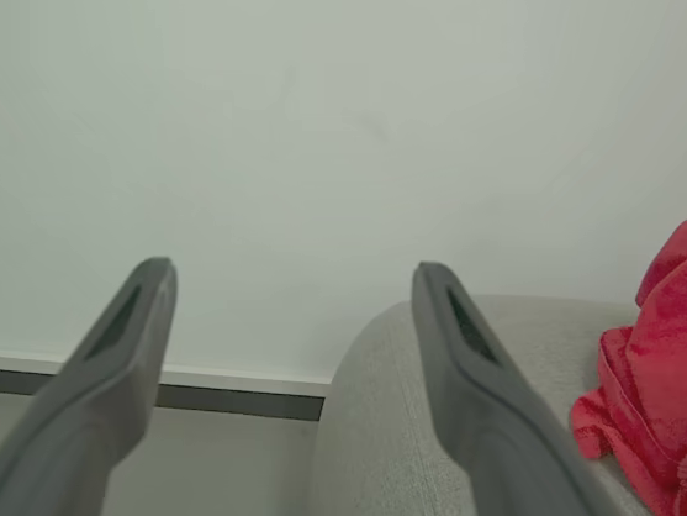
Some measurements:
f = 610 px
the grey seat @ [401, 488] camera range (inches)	14.5
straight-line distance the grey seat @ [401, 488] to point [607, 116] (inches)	21.2
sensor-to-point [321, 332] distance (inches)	32.4
